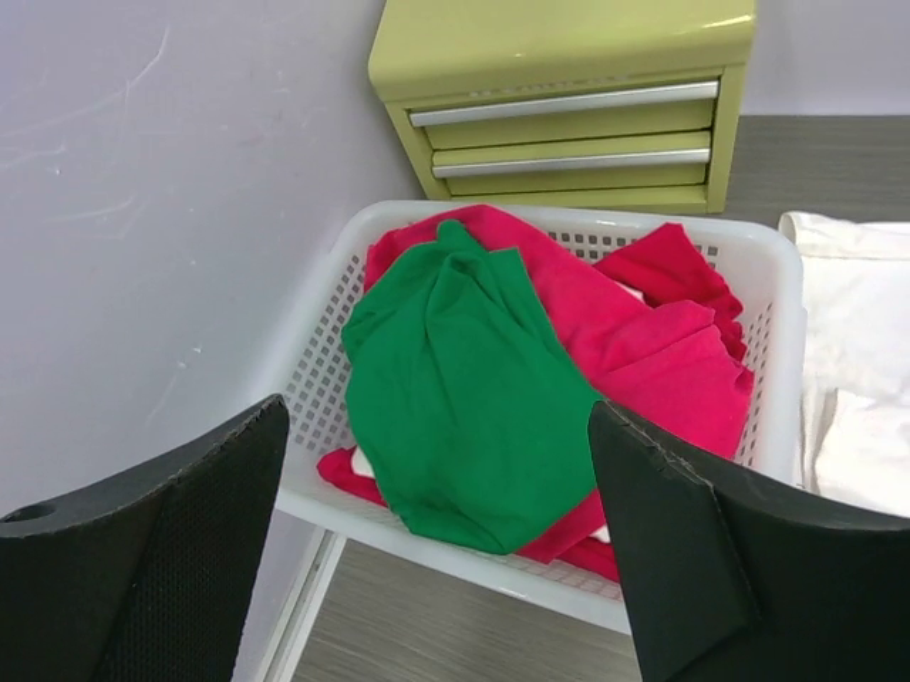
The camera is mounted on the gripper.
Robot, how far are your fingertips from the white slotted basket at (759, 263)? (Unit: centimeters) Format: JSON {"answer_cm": 29.6}
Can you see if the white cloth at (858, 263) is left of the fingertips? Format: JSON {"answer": false}
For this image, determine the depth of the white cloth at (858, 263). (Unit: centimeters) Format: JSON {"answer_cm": 43.2}
